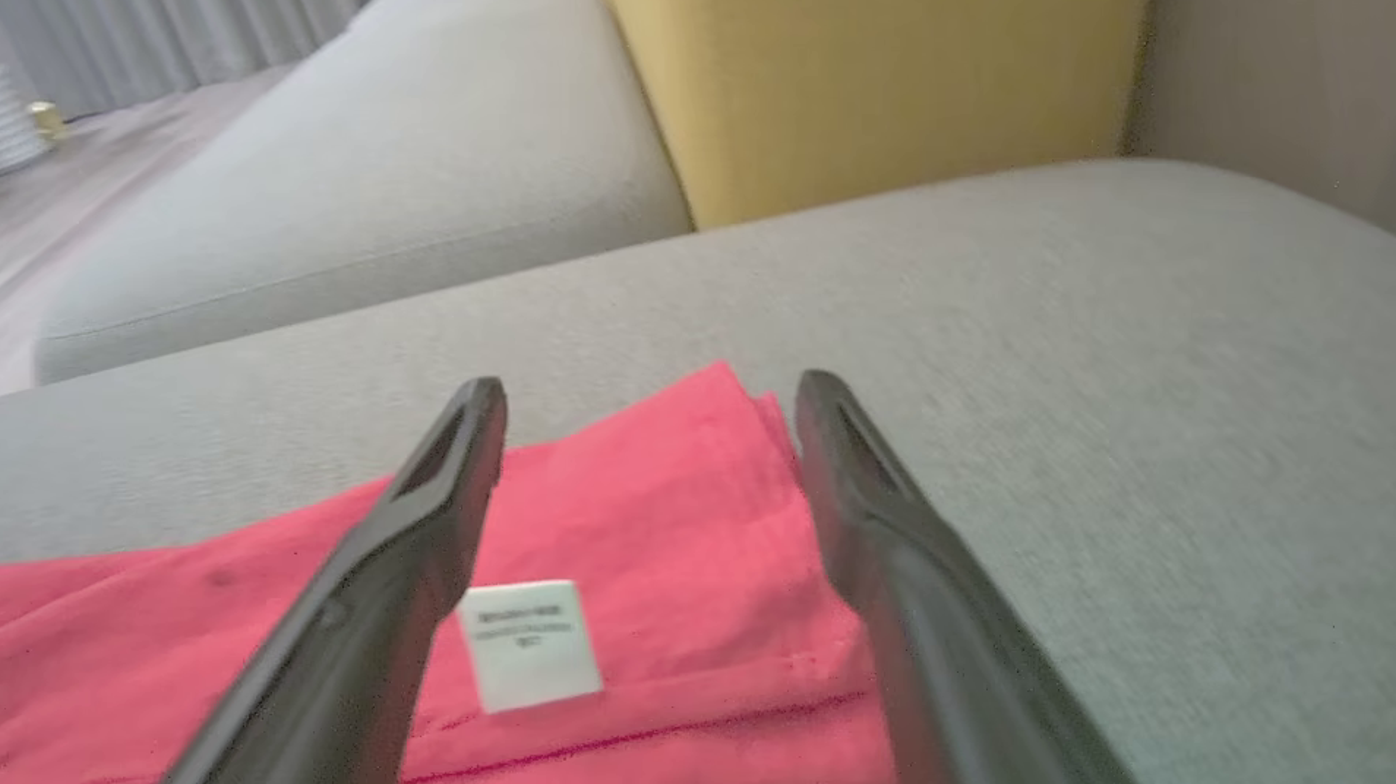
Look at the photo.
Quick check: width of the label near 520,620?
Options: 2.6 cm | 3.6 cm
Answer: 2.6 cm
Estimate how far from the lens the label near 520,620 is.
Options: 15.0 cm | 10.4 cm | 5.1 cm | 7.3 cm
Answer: 15.0 cm
